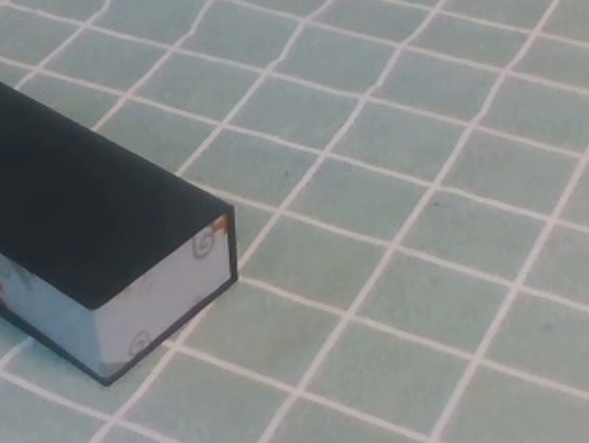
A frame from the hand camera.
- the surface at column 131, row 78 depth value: 53.5 cm.
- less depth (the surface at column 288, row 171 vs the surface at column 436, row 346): The surface at column 436, row 346.
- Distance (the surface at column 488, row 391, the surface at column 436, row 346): 2.6 cm.
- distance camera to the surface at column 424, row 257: 44.0 cm.
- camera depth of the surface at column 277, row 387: 39.1 cm.
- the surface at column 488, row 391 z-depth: 38.8 cm.
